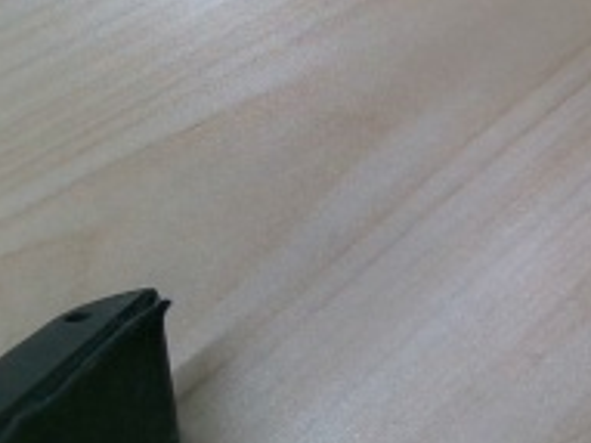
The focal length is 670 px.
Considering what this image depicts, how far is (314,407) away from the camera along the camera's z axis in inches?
3.99

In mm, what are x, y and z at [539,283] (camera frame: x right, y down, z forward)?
(40, 10, 105)

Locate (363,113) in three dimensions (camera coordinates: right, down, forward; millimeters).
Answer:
(13, -20, 128)

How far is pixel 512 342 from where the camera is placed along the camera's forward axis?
10.1 centimetres

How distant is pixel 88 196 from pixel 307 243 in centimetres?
4.0

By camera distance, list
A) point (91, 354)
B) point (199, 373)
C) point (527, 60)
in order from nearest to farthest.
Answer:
point (91, 354) < point (199, 373) < point (527, 60)

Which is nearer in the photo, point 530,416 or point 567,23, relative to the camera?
point 530,416

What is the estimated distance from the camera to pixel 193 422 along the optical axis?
0.10 meters

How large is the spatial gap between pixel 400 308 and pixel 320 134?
3.8 centimetres

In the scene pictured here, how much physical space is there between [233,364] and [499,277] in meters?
0.04

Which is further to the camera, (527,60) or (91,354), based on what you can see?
(527,60)

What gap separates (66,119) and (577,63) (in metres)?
0.10

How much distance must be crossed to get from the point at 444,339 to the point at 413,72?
5.5 cm

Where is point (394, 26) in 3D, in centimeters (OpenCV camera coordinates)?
(2.0, -3.9, 13.8)

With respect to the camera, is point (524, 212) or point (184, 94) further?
point (184, 94)

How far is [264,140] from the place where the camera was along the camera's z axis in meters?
0.13

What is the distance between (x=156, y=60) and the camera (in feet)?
0.47

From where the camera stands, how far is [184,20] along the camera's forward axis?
0.15m

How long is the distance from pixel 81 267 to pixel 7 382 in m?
0.05

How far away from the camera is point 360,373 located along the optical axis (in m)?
0.10

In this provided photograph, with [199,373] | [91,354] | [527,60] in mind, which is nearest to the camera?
[91,354]

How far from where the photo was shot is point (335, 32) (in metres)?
0.14

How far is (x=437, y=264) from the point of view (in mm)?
110
